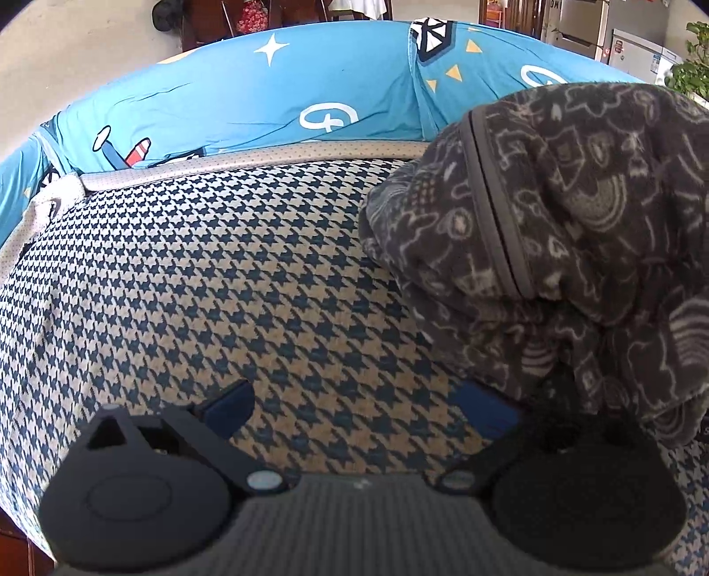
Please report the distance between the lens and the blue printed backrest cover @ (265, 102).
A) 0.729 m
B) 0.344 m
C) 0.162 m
B
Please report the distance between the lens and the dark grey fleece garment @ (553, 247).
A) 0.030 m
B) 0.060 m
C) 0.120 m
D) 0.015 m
C
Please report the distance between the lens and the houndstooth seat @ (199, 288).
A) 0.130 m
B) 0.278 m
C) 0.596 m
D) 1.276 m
B
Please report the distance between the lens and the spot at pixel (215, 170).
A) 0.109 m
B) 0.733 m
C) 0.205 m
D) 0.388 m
D
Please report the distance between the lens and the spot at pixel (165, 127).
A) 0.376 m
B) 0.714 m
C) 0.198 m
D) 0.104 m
A
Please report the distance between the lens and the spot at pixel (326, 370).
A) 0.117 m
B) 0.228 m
B
